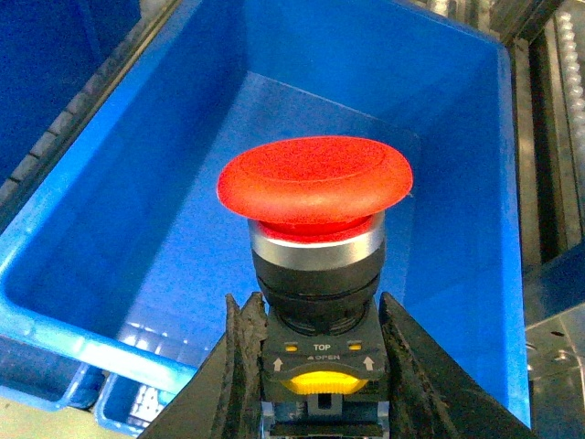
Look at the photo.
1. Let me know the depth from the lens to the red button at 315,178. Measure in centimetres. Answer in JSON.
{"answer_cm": 6.9}
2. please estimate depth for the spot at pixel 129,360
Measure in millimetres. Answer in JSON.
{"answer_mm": 196}
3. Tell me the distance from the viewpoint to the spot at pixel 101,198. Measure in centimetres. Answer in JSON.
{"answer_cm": 27.7}
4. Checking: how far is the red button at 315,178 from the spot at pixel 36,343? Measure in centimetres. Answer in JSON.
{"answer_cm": 19.9}
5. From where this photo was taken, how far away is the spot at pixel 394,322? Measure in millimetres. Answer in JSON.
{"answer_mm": 80}
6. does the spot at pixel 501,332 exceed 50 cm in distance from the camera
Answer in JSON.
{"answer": false}
